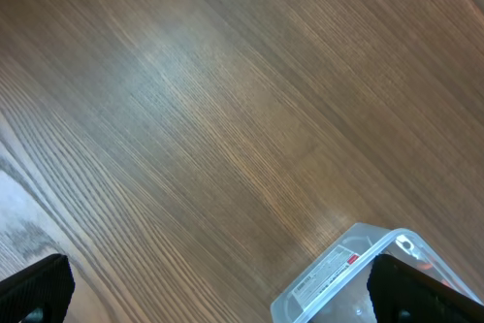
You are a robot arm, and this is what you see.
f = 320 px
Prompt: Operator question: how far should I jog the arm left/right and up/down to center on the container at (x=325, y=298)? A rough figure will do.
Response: 10 cm right, 18 cm down.

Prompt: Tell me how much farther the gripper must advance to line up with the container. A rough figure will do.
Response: ~14 cm.

